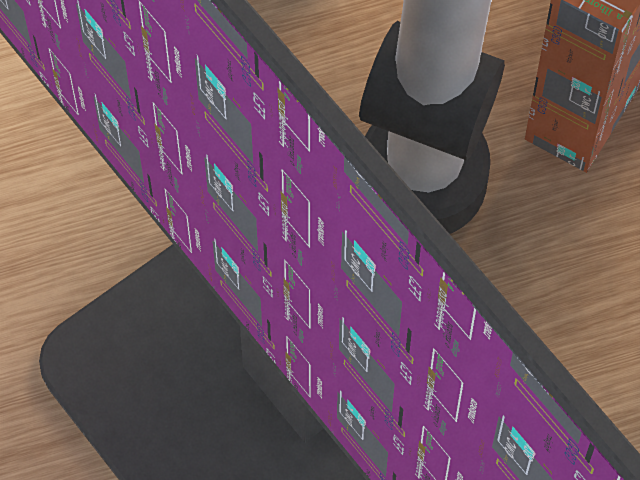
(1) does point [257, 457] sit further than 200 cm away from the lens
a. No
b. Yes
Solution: a. No
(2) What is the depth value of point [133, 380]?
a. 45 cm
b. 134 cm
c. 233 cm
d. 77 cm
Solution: b. 134 cm
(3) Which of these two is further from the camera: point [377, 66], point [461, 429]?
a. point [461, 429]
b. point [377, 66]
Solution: b. point [377, 66]
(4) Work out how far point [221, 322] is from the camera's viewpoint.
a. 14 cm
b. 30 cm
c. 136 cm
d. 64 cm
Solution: c. 136 cm
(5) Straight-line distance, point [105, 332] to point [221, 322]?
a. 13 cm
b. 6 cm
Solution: b. 6 cm
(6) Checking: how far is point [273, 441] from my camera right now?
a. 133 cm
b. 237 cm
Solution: a. 133 cm
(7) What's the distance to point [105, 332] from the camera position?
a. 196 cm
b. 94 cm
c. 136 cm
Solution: c. 136 cm
